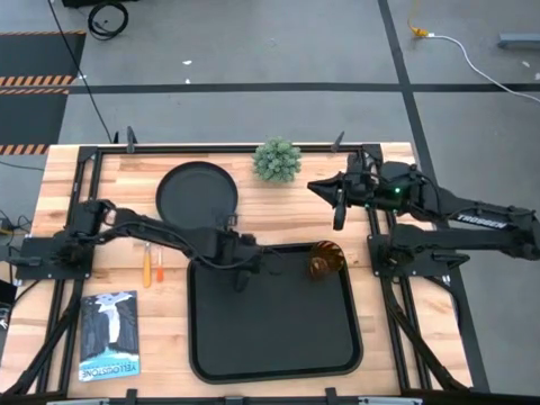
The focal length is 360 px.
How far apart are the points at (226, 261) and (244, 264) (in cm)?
4.4
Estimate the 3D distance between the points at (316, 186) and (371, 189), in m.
0.120
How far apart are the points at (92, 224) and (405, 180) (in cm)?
61.5
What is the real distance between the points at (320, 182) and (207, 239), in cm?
29.6
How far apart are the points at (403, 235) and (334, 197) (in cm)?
26.0
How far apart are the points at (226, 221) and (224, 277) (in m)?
0.147
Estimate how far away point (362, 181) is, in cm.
75.1
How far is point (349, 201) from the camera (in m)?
0.799
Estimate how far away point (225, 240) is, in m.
0.799
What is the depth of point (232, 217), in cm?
90.2
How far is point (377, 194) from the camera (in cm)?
76.8
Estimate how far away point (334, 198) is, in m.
0.788
